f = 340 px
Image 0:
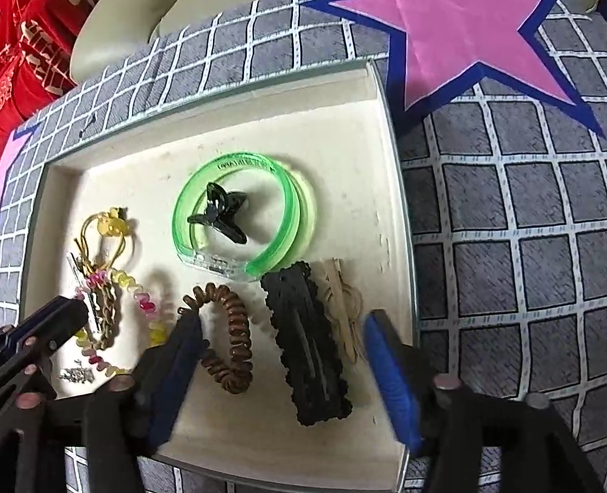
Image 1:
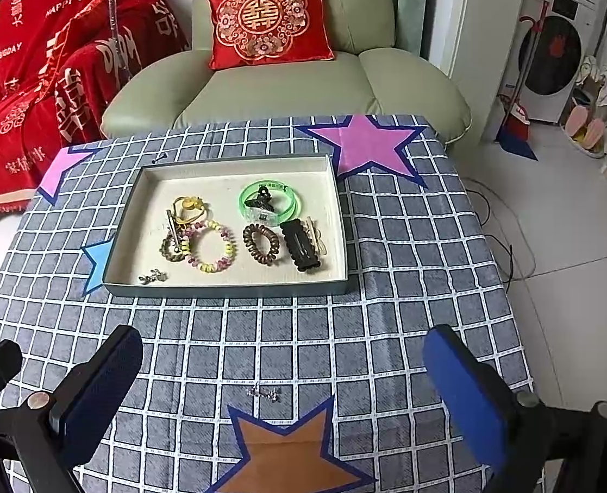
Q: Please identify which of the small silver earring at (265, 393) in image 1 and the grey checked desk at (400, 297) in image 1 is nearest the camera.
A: The nearer to the camera, of the small silver earring at (265, 393) in image 1 and the grey checked desk at (400, 297) in image 1, is the small silver earring.
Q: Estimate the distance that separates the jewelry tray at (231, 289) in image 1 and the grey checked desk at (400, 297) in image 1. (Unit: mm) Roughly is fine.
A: The Euclidean distance from the jewelry tray at (231, 289) in image 1 to the grey checked desk at (400, 297) in image 1 measures 194 millimetres.
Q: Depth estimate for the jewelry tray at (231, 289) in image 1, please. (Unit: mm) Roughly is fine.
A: Relative to the camera, the jewelry tray at (231, 289) in image 1 sits at a depth of 366 millimetres.
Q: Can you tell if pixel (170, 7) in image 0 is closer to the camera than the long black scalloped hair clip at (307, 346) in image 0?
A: No.
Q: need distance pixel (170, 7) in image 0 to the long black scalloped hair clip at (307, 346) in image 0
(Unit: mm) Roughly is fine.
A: A string stretched from pixel (170, 7) in image 0 to the long black scalloped hair clip at (307, 346) in image 0 would measure 642 millimetres.
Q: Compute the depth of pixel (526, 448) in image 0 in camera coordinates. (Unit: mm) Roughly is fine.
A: The estimated depth of pixel (526, 448) in image 0 from the camera is 51 millimetres.
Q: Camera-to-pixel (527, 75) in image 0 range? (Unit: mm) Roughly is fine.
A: In camera coordinates, pixel (527, 75) in image 0 has a depth of 164 millimetres.
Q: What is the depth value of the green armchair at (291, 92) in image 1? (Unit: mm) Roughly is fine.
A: As far as I can tell, the green armchair at (291, 92) in image 1 is 816 millimetres from the camera.
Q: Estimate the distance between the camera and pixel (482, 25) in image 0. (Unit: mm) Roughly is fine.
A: The distance between the camera and pixel (482, 25) in image 0 comes out to 180 millimetres.
